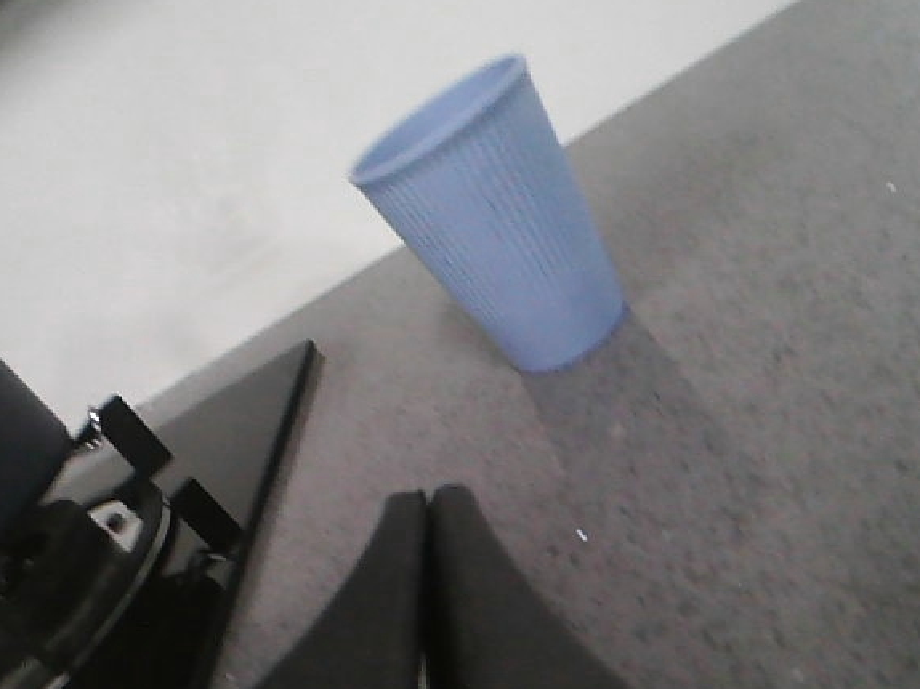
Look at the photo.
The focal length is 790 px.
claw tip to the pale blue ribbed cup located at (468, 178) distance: 18.5 centimeters
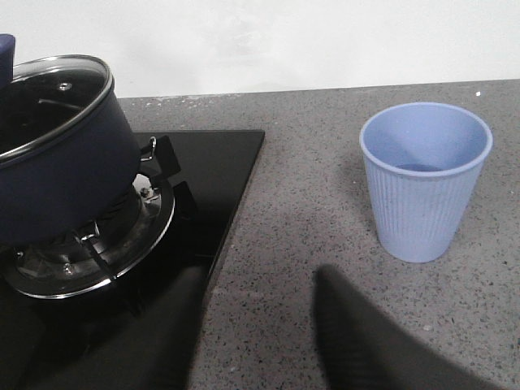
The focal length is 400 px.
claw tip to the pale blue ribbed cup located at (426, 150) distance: 24.3 centimeters
